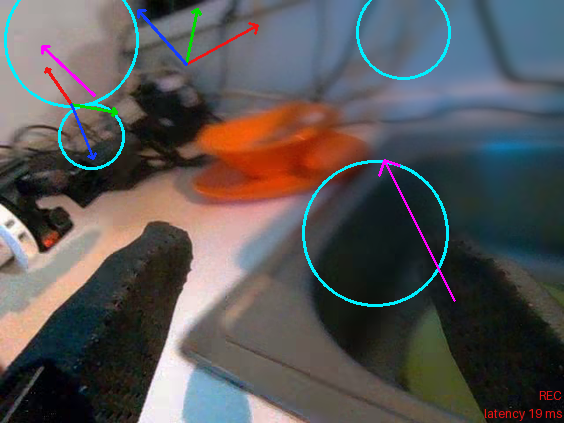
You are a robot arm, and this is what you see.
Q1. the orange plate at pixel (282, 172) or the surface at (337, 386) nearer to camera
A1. The surface at (337, 386) is in front.

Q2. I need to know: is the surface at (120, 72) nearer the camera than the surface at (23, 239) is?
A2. No

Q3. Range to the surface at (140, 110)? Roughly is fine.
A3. I'd say 694mm.

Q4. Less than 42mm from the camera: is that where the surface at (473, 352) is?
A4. No

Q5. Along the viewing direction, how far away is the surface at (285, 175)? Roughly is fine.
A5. The surface at (285, 175) sits about 437mm away.

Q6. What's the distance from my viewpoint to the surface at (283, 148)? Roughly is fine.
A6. 396mm from the camera.

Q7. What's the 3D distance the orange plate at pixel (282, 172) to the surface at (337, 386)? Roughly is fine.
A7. Around 290mm, point to point.

